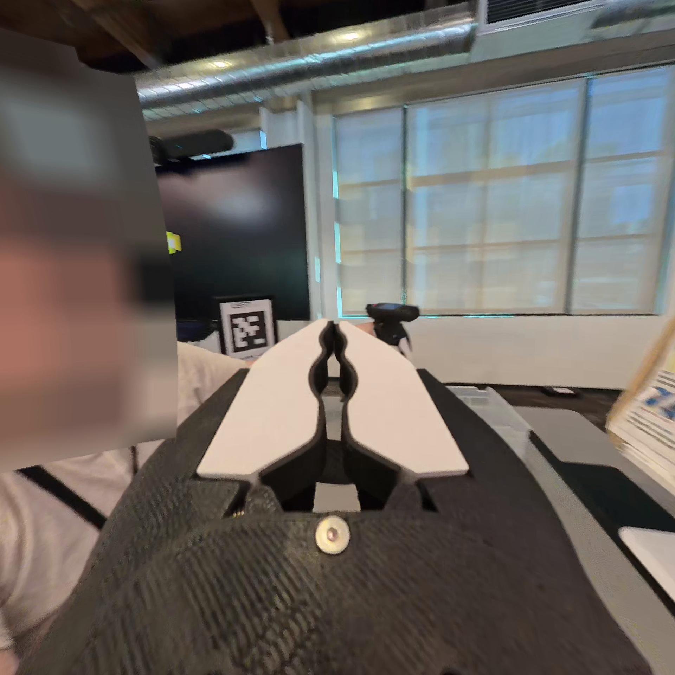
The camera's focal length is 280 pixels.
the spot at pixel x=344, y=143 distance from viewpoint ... 2.9 metres
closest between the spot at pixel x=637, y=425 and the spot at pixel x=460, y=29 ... The spot at pixel x=637, y=425
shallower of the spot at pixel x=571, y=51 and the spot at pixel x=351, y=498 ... The spot at pixel x=351, y=498
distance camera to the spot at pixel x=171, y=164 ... 1.7 metres
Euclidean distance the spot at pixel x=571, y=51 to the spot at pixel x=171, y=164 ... 3.3 metres
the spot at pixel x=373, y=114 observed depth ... 2.8 metres
